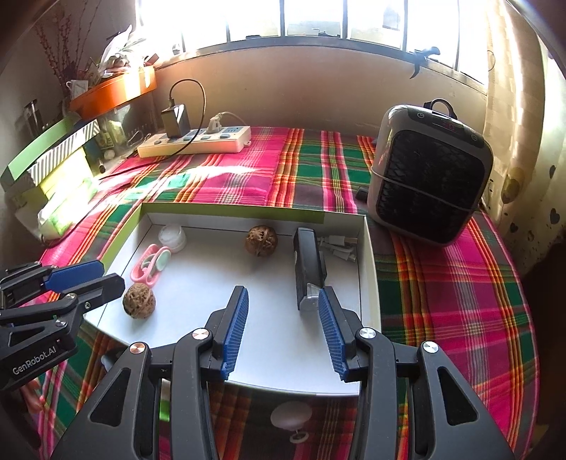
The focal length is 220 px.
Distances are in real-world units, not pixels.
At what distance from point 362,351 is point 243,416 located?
0.105m

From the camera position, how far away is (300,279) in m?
0.158

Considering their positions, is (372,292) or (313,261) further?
(313,261)

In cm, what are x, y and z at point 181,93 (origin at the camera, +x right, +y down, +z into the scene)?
(-27.8, -39.8, 46.2)

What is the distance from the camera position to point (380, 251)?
0.203m

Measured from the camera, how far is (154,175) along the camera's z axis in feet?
1.075

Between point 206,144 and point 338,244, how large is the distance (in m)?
0.302

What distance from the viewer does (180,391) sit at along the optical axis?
47 millimetres

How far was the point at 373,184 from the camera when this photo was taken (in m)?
0.199

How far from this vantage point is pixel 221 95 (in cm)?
46.1

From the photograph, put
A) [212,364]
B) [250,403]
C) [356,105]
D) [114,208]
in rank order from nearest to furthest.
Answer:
[212,364] < [250,403] < [114,208] < [356,105]

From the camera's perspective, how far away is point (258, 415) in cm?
11.1

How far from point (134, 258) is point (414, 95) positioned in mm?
599

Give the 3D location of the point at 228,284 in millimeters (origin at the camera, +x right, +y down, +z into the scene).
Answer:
(-46, 41, 182)

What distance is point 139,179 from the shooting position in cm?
32.4

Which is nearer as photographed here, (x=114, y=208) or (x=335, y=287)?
(x=335, y=287)

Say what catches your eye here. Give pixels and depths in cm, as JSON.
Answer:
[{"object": "white round knob", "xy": [291, 416], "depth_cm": 9.5}, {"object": "heater", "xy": [430, 170], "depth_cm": 15.0}]

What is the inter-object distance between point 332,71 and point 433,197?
39.7cm
